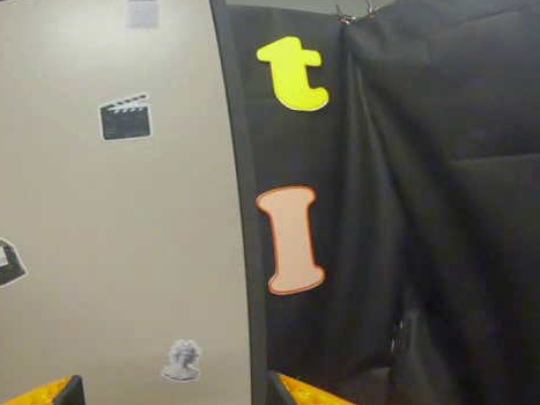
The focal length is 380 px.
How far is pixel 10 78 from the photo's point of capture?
0.975 feet

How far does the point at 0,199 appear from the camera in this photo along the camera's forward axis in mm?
291

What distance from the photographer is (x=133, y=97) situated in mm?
353

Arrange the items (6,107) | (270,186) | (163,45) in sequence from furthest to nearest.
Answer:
1. (270,186)
2. (163,45)
3. (6,107)

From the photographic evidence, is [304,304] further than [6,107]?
Yes

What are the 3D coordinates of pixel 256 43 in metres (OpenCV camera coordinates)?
(-0.017, -0.614, 1.166)

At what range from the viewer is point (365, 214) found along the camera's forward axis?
1230 mm

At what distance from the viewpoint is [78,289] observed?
31.9 cm

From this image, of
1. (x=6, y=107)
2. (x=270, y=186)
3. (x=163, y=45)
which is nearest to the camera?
(x=6, y=107)

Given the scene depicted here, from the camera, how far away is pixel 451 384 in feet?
2.893

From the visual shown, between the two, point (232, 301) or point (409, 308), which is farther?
point (409, 308)

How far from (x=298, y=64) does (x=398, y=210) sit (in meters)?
0.652

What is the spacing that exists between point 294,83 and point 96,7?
942 millimetres

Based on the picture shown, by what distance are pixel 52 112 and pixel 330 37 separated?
1.261 meters

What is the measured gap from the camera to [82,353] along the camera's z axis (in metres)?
0.316

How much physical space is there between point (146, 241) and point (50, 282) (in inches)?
4.33

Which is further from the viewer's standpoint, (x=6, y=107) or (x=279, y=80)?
(x=279, y=80)

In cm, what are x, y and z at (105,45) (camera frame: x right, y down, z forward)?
(-16.6, -19.9, 34.2)

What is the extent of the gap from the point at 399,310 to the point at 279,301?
429mm

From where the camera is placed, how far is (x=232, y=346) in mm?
384

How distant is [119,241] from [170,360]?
15.8 cm

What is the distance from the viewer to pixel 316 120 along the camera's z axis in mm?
1242

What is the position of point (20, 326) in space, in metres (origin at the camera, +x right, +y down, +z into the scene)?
(-0.246, 0.144, 0.291)
